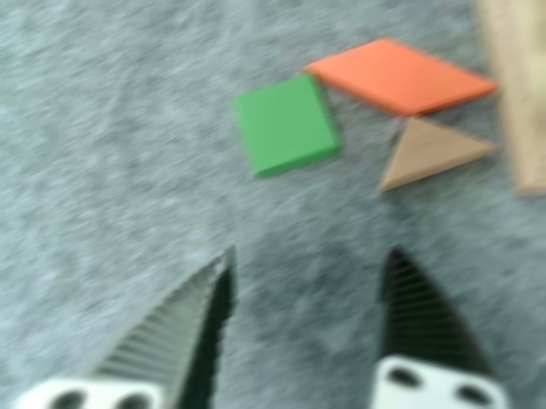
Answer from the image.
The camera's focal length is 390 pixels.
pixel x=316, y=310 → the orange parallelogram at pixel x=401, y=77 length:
92 millimeters
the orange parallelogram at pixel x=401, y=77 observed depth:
147 millimeters
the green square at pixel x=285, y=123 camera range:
143 millimeters
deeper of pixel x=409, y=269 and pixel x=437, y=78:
pixel x=437, y=78
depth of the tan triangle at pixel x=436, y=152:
137 millimeters
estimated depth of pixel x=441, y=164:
137 millimeters
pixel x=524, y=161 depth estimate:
133 millimeters
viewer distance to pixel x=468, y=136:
137 millimeters
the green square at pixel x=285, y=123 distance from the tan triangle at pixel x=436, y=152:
54 millimeters
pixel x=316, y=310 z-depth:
133 millimeters
